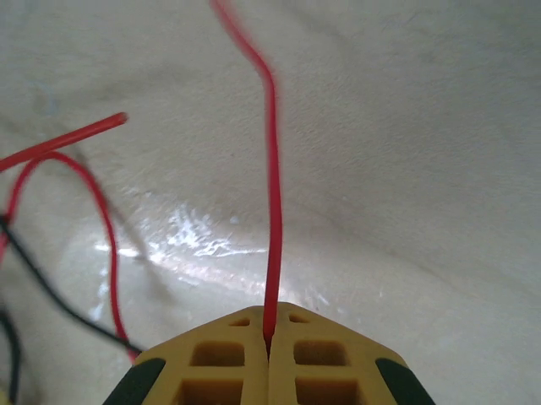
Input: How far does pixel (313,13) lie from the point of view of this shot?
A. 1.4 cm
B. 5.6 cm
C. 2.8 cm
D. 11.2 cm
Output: D.
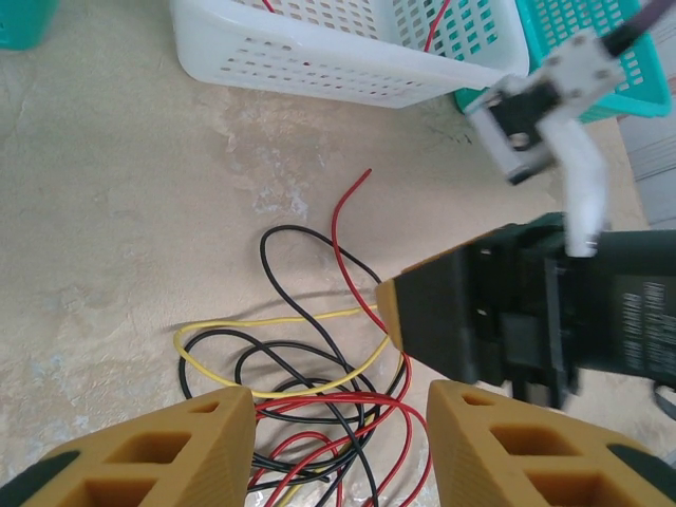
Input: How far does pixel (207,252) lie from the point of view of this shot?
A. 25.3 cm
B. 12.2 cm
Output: A.
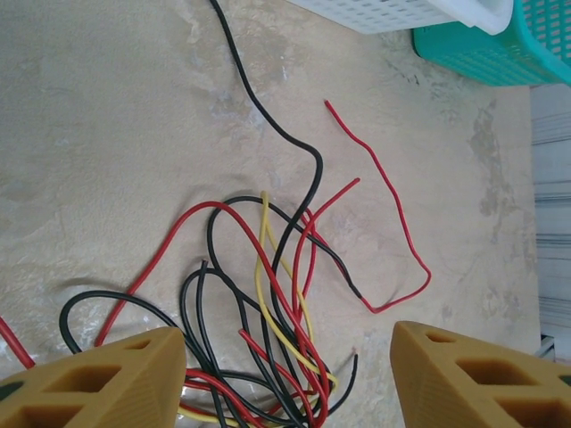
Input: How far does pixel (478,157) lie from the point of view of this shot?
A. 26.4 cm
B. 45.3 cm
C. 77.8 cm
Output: B.
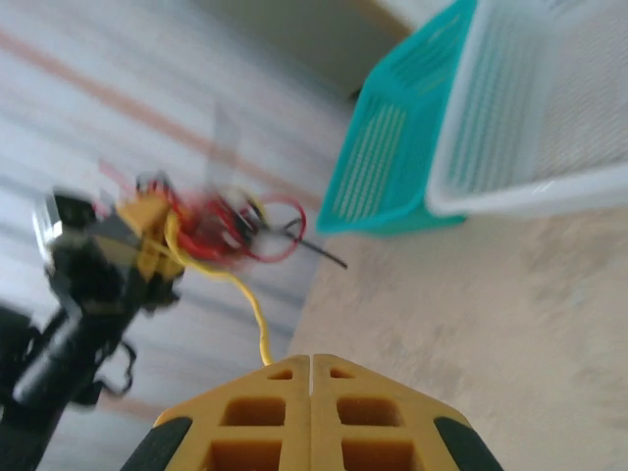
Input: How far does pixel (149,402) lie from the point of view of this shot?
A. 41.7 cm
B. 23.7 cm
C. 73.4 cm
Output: C.
